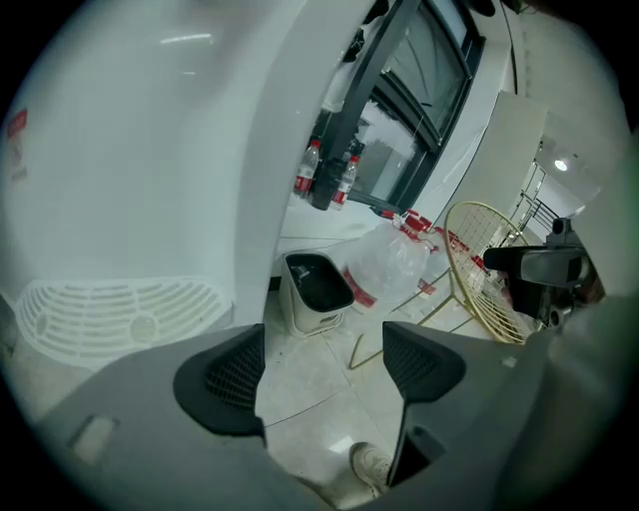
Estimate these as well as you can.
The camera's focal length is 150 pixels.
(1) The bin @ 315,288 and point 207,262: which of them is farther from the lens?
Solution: the bin @ 315,288
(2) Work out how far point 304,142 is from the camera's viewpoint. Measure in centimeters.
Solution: 6.1 centimetres
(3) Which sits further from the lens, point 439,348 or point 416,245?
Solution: point 416,245
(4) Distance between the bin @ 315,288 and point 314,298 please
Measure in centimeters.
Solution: 4.8 centimetres
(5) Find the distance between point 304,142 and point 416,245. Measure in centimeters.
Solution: 47.0 centimetres
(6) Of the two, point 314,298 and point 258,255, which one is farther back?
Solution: point 314,298
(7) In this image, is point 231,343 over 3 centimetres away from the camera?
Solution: yep
